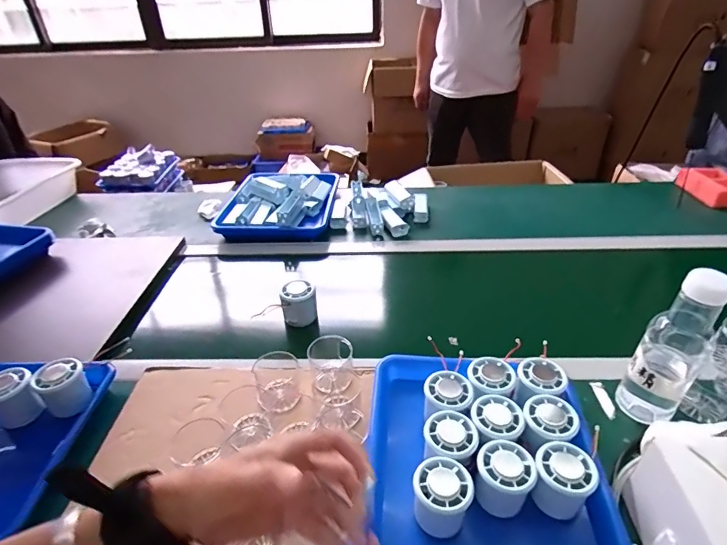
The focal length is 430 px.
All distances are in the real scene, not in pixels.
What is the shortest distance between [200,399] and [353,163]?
237.2cm

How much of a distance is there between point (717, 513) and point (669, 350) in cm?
19.9

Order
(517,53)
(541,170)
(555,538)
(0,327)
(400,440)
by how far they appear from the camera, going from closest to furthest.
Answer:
1. (555,538)
2. (400,440)
3. (0,327)
4. (541,170)
5. (517,53)

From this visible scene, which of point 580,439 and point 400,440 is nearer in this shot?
point 580,439

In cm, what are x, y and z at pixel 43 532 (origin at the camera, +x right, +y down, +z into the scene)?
(-21.6, 17.6, 29.3)

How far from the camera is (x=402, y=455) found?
53.3cm

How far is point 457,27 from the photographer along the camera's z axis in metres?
1.695

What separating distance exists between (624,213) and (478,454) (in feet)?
2.780

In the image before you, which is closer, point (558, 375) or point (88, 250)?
point (558, 375)

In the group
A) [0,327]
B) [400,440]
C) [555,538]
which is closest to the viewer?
[555,538]

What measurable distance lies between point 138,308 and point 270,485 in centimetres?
62.0

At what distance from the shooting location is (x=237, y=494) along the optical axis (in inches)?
9.95

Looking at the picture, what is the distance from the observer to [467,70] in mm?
1757

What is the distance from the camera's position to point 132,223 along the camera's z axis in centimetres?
103.3

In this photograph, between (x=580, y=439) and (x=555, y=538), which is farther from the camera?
(x=580, y=439)

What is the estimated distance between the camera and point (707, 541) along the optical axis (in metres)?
0.340

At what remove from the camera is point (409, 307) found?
5.618 feet

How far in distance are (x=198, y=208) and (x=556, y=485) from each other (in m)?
0.954

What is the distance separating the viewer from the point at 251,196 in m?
1.025

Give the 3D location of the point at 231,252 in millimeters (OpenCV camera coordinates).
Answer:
(-281, -43, 924)

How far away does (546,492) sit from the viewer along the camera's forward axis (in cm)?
46.1

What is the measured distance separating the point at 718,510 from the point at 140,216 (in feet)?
3.735

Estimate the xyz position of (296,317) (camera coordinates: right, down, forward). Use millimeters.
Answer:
(-108, 73, 704)
